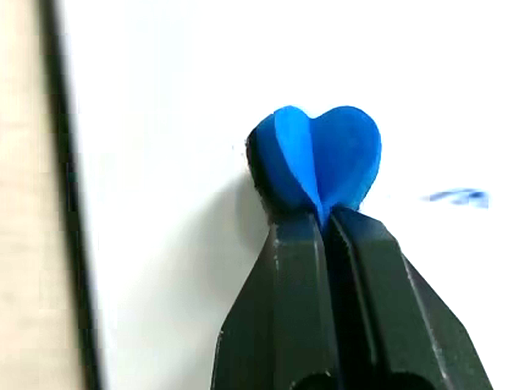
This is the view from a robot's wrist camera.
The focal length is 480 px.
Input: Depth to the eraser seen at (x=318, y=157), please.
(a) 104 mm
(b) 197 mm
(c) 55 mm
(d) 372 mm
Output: (a)
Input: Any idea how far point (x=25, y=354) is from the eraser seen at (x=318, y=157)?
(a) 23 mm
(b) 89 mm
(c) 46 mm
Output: (b)
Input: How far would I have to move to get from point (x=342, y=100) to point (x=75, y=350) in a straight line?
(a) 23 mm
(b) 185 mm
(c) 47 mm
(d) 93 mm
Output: (d)
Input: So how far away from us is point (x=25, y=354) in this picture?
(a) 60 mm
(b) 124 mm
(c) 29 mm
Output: (b)
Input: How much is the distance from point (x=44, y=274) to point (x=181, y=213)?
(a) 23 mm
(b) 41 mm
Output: (b)
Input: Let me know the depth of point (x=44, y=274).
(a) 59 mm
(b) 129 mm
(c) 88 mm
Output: (b)
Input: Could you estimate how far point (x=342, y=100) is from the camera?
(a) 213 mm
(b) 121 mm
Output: (b)
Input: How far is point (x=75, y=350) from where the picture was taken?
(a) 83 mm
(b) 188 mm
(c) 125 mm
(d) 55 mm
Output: (c)
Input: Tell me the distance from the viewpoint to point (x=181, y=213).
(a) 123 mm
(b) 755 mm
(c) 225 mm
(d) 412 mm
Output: (a)
